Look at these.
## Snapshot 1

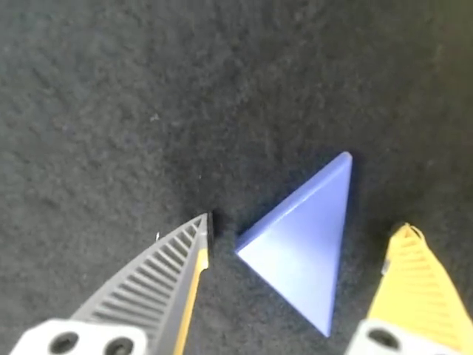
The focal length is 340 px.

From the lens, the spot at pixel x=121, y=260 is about five inches away.
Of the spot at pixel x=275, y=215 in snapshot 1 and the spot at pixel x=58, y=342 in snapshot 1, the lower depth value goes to the spot at pixel x=58, y=342 in snapshot 1.
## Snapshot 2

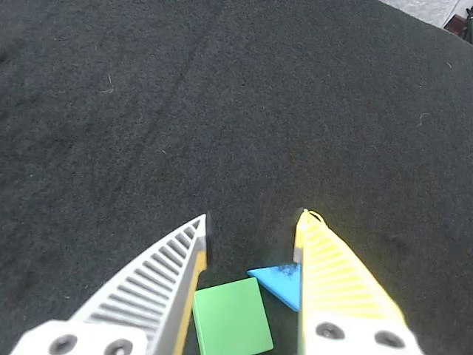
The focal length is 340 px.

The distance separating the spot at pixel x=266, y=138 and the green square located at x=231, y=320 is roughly four inches.
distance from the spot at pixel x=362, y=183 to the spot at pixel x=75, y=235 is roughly seven inches
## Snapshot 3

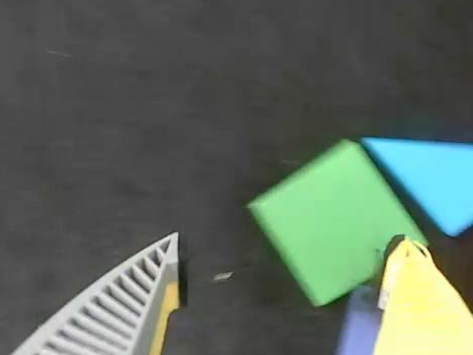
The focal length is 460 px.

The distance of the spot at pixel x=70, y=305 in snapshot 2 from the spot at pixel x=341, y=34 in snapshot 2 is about ten inches.
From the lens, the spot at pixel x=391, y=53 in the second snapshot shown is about eleven inches away.
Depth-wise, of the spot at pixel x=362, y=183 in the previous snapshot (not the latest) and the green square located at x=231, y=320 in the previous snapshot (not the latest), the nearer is the green square located at x=231, y=320 in the previous snapshot (not the latest).
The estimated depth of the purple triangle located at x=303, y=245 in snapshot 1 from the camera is five inches.
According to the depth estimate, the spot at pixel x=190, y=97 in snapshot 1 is four inches from the camera.
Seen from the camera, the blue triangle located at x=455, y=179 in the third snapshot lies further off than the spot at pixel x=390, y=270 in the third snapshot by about one inch.
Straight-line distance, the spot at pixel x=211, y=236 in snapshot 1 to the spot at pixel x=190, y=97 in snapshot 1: two inches.
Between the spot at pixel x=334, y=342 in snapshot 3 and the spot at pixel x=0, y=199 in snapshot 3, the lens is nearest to the spot at pixel x=334, y=342 in snapshot 3.
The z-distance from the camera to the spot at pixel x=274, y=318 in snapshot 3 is six inches.
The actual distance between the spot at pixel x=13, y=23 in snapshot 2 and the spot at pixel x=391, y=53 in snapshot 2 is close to eleven inches.
